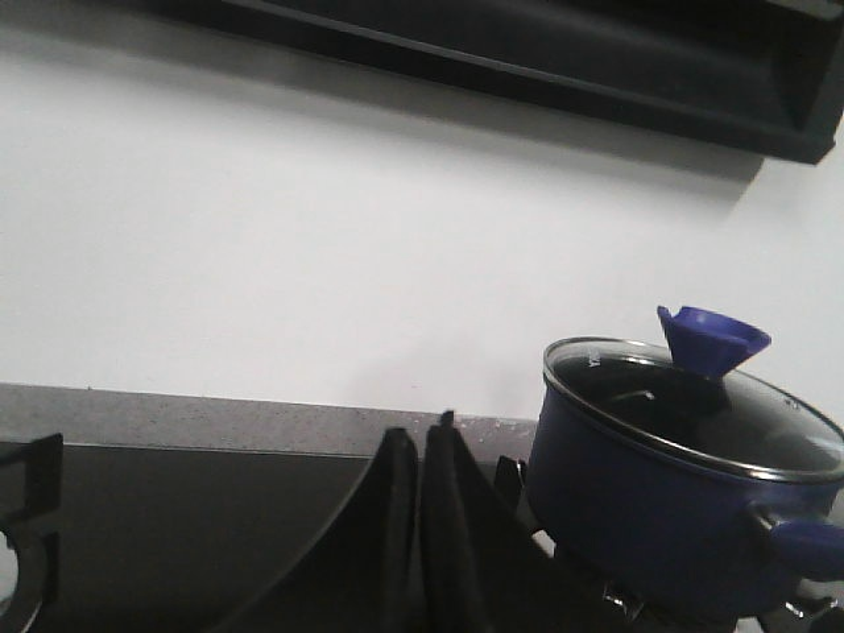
> For the blue knob, what's the left/right correction for the gripper, in inches?
right 6.1
> What is the forward (approach-axis) distance from the jaw tips to the blue knob, in inches? Just the number.
8.4
